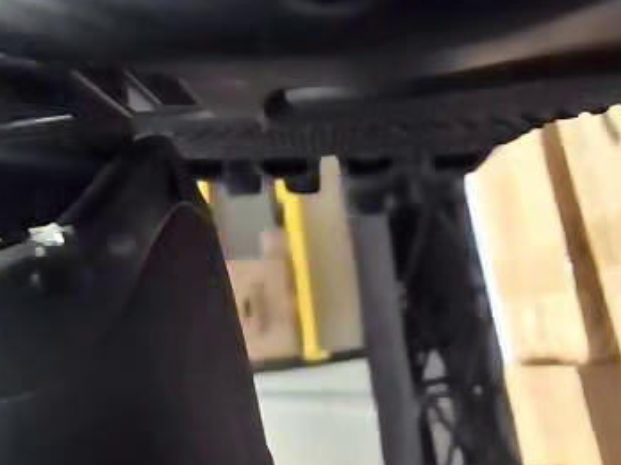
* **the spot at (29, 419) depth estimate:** 0.053 meters
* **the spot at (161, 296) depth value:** 0.063 meters
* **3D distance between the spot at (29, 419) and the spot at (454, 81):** 0.060 meters
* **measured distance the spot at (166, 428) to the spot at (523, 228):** 0.488 meters
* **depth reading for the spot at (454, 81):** 0.066 meters
